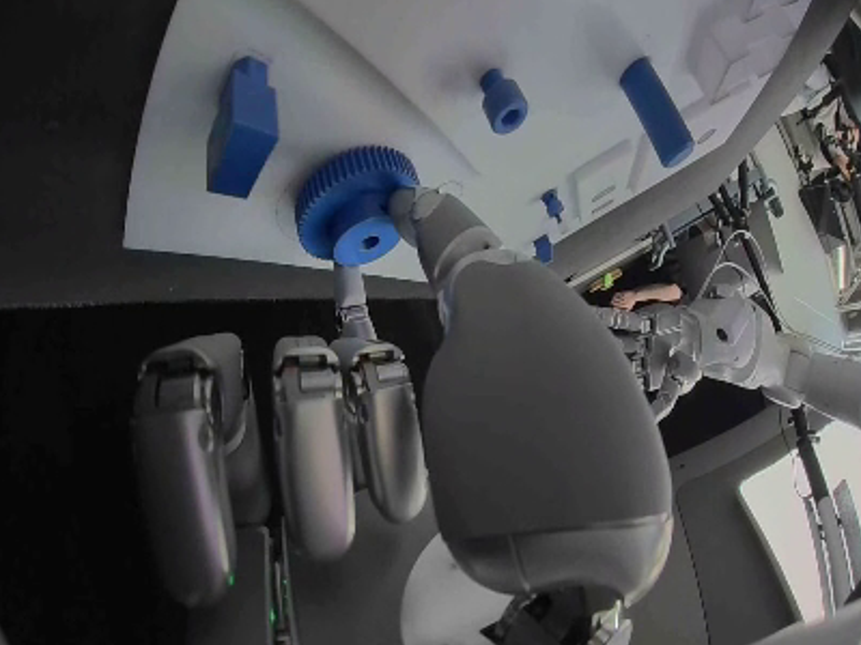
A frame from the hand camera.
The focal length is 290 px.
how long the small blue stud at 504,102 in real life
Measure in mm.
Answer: 18 mm end to end.
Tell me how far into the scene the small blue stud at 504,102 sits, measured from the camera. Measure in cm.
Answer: About 7.5 cm from the camera.
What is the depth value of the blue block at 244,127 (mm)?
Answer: It's about 52 mm away.
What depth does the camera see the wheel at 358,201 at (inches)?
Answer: Looks like 4.7 in.
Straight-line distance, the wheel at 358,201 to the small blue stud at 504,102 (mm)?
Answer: It's about 69 mm.
